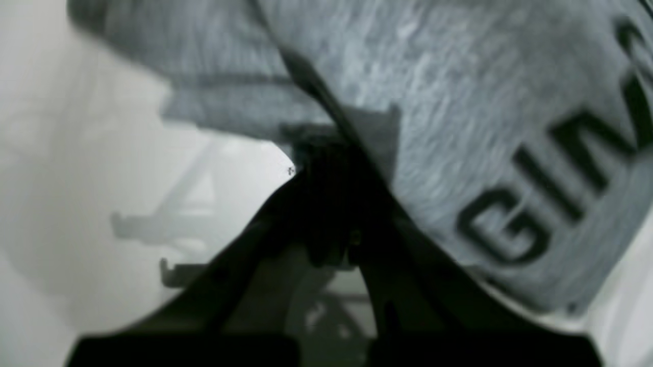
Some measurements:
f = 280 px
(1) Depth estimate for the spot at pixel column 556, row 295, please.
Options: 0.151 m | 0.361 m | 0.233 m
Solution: 0.151 m
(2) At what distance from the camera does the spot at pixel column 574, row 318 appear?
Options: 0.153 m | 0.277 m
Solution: 0.153 m
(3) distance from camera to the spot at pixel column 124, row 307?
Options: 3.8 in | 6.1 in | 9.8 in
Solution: 6.1 in
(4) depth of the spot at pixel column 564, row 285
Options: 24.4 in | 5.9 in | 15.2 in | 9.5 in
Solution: 5.9 in
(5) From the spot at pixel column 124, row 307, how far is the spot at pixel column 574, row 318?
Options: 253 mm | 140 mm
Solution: 253 mm
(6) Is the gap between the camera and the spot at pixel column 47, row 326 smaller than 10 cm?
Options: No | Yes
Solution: No
